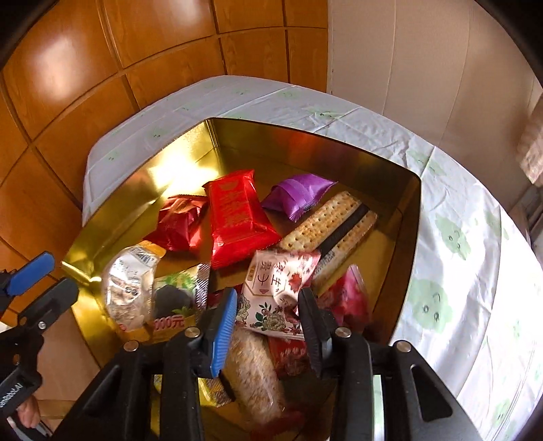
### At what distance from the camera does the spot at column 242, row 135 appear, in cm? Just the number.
24.4

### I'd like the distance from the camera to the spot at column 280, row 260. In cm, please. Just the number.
13.6

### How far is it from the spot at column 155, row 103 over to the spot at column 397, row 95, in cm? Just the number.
118.2

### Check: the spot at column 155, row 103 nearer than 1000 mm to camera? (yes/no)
Yes.

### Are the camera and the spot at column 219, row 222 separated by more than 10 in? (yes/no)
No.

